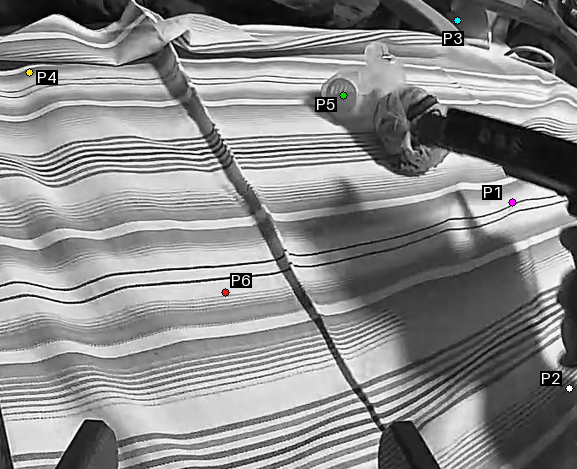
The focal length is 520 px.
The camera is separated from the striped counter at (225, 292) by 23 cm.
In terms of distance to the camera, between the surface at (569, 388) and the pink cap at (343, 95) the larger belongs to the pink cap at (343, 95).
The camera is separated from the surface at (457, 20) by 112 cm.
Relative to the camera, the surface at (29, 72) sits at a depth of 32 cm.
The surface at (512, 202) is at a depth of 39 cm.
